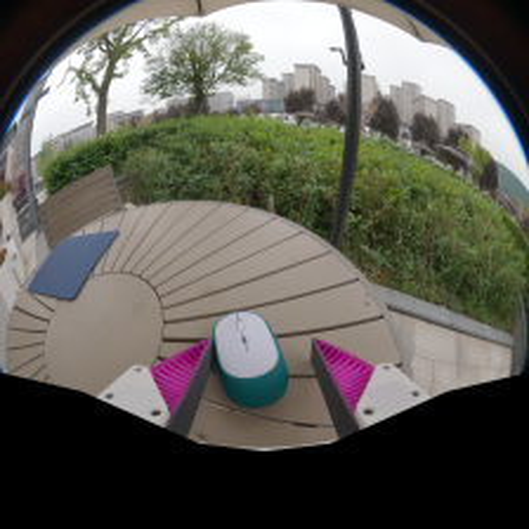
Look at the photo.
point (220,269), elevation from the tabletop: 0.00 m
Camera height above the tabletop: 0.20 m
